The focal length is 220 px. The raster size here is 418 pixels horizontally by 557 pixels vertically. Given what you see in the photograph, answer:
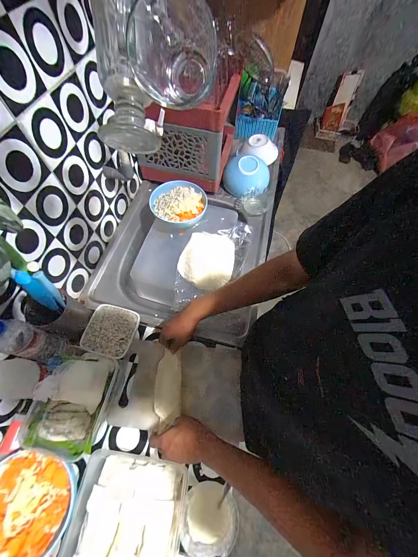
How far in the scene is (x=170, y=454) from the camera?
0.423 metres

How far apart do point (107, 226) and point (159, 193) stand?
0.656 feet

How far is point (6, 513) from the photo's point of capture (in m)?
0.417

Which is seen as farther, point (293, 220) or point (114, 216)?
point (293, 220)

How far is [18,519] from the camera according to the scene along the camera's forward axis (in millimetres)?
410

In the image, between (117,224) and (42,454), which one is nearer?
(42,454)

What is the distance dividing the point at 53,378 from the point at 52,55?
0.592 m

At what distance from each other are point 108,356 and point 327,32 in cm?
231.1

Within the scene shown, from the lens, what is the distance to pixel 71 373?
0.422 m

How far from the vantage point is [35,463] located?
0.430 m

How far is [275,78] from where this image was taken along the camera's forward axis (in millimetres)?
865

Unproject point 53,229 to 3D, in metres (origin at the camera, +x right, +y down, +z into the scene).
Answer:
(-0.354, -0.111, 0.510)

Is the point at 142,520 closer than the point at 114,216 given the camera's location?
Yes

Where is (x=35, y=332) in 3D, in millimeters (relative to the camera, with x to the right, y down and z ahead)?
(-356, 111, 458)

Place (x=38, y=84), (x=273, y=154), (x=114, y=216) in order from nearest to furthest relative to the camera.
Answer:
(x=38, y=84)
(x=114, y=216)
(x=273, y=154)

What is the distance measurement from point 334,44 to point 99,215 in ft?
7.327

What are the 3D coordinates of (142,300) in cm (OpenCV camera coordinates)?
(-22.4, 7.3, 75.0)

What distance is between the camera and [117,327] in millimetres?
557

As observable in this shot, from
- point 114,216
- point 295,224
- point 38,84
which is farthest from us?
point 295,224

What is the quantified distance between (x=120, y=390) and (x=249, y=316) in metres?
0.369

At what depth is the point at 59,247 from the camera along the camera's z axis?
539 mm

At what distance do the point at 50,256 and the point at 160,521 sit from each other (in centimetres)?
59.3

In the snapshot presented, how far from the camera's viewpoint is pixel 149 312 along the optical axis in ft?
2.083
